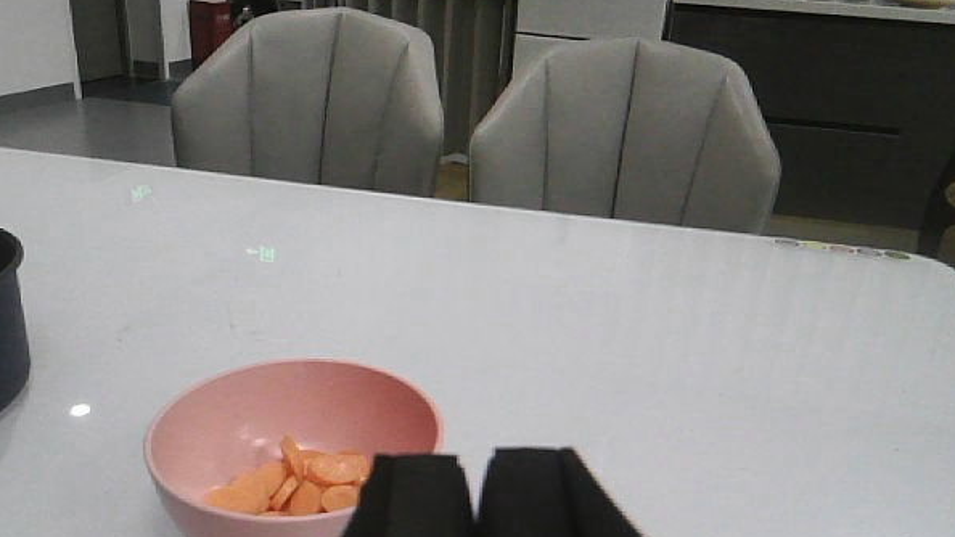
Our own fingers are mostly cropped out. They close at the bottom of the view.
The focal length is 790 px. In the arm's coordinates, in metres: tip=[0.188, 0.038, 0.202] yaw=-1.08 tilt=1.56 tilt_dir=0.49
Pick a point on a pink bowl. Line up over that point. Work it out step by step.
Pink bowl: pixel (221, 430)
Going straight down, the gripper lands at: (476, 512)
Gap right in the image: about -0.125 m
Gap up in the image: about 0.263 m
Image right, in the arm's axes = (cos(yaw), sin(yaw)) = (cos(-1.08), sin(-1.08)) = (0.471, -0.882)
Image up, in the arm's axes = (-sin(yaw), cos(yaw)) = (0.882, 0.471)
Move = gap right * image right + gap up * image up = -0.125 * (0.471, -0.882) + 0.263 * (0.882, 0.471) = (0.173, 0.234) m
Target = tip + move = (0.188, 0.038) + (0.173, 0.234) = (0.361, 0.272) m
Length of the move = sqrt(0.173^2 + 0.234^2) = 0.291 m
Lined up already (within 0.02 m)? 0.291 >= 0.02, so no
